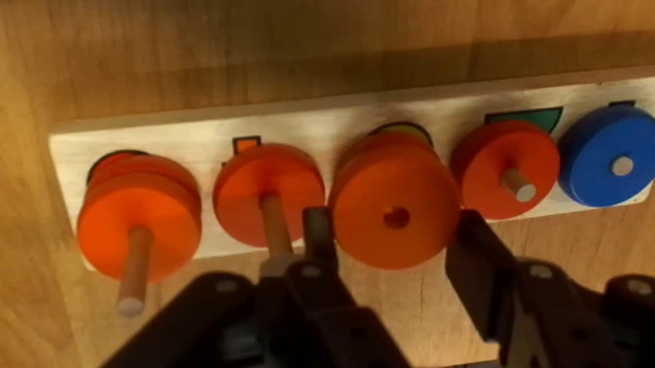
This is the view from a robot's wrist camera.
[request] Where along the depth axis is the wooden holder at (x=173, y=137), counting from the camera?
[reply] It's about 0.172 meters away.
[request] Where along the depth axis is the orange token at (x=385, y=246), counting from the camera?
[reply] It's about 0.164 meters away.
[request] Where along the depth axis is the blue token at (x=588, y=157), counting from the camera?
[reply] It's about 0.191 meters away.
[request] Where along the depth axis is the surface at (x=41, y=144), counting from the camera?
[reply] It's about 0.178 meters away.
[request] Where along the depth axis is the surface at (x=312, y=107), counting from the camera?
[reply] It's about 0.179 meters away.
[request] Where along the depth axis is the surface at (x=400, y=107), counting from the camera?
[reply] It's about 0.181 meters away.
